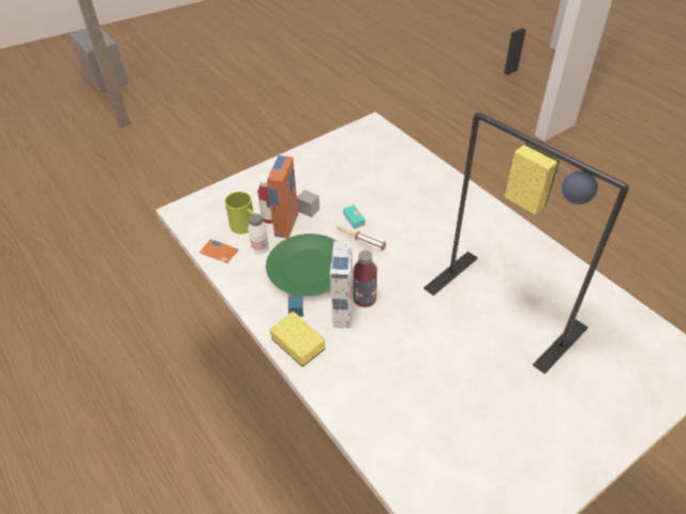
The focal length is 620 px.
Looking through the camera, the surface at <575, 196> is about one hundred three centimetres away.
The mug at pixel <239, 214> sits one hundred fifty centimetres from the camera.
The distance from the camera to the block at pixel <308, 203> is one hundred fifty-six centimetres.
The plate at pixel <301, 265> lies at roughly one hundred forty-seven centimetres from the camera.
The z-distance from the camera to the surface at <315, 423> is two hundred seventeen centimetres.
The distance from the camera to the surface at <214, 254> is one hundred fifty centimetres.
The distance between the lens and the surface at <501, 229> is one hundred fifty-five centimetres.
